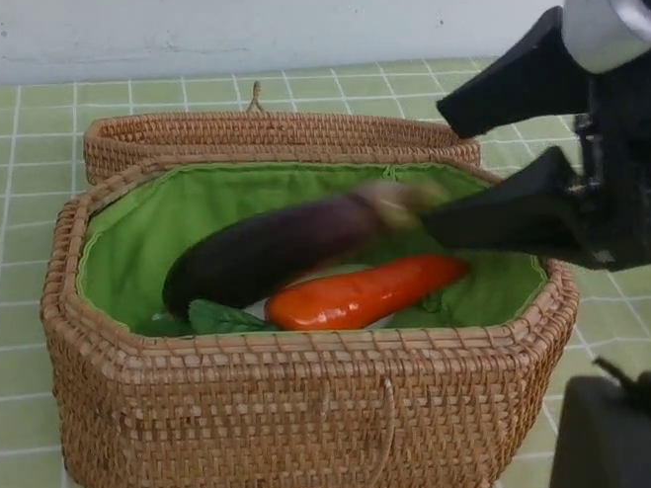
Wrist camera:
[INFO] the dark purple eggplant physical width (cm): 4
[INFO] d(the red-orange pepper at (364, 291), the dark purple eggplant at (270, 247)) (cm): 6
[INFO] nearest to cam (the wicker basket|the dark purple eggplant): wicker basket
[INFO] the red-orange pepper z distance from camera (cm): 51
